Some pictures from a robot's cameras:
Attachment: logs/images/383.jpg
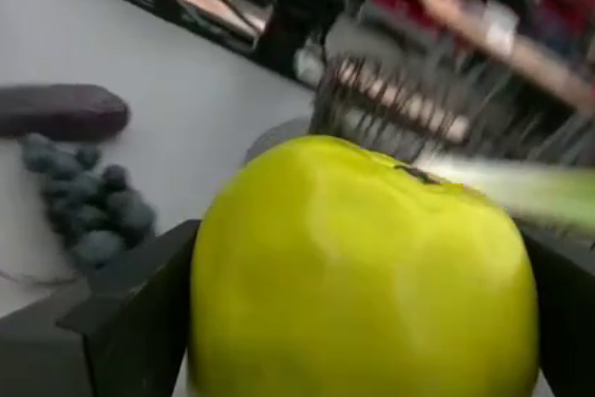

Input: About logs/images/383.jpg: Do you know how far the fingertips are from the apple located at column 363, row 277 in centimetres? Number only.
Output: 3.7
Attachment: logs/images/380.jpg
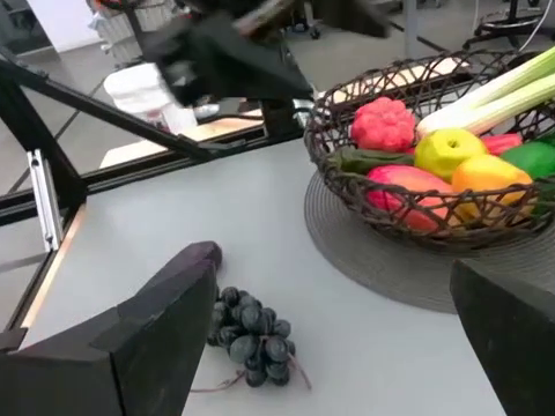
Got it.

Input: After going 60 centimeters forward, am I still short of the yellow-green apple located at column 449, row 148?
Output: nope
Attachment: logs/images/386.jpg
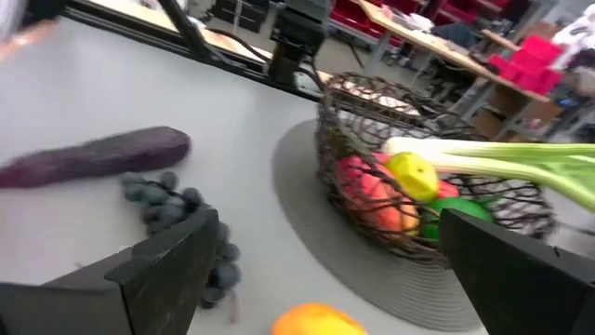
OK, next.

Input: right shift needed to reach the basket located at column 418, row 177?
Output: yep
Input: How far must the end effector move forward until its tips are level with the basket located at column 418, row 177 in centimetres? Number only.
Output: 23.7
